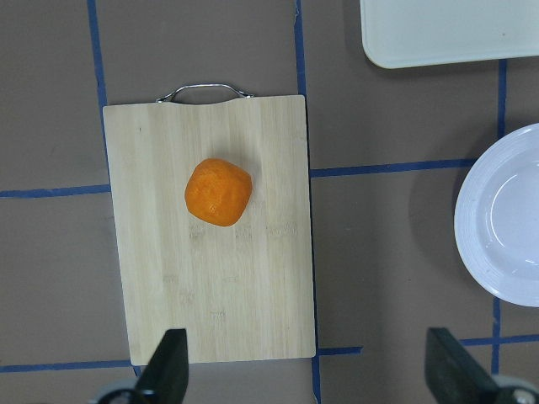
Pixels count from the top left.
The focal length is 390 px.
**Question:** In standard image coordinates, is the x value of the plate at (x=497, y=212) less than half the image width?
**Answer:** no

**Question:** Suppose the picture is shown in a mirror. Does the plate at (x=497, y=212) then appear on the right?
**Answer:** no

